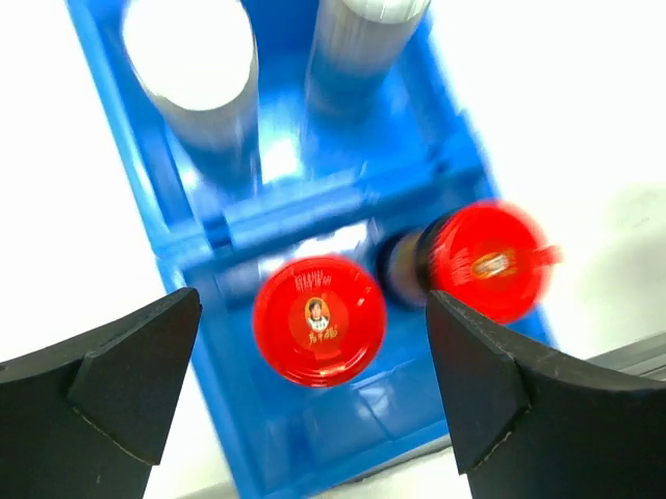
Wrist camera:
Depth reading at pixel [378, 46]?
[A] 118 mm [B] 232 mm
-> B
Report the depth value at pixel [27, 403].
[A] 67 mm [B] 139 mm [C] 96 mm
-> A
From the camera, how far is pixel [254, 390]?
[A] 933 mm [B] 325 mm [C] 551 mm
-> B
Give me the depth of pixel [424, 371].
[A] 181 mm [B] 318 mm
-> B
